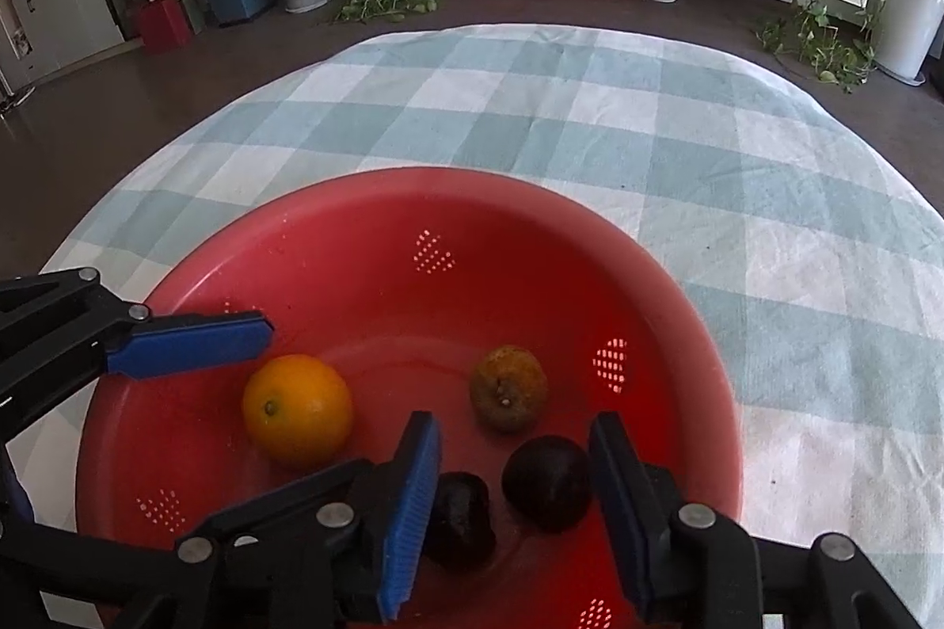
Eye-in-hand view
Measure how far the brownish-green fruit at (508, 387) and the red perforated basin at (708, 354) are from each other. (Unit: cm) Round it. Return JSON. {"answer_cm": 6}
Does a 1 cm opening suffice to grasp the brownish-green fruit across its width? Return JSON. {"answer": false}
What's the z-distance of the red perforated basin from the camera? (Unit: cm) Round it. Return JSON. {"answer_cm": 12}
